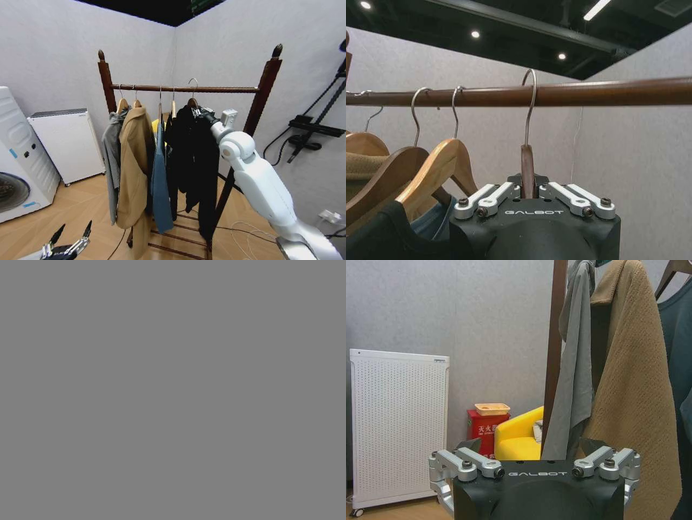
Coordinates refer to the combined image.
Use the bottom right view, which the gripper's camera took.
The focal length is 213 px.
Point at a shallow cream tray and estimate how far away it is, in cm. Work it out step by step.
Position in the image: (492, 409)
Edges: (475, 409), (510, 409)
Size in pixels = 510 - 475 = 35 px
Actual size ≈ 24.0 cm
Distance from the camera = focal length * actual size / size in pixels = 213 * 24.0 / 35 = 146.1 cm
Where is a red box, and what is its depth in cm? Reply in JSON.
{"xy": [481, 431], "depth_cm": 149.4}
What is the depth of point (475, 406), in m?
1.50
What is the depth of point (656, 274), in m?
1.69
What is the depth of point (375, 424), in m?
1.10
